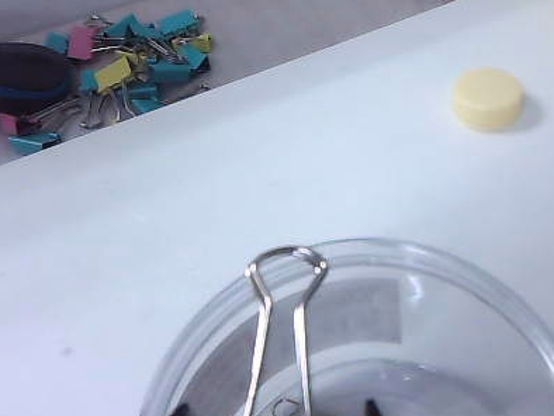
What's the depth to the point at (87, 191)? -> 30.2 cm
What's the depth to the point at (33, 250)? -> 28.3 cm
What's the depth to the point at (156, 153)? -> 31.3 cm
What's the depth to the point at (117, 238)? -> 28.1 cm
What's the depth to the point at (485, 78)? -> 29.4 cm
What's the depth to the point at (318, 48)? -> 45.1 cm
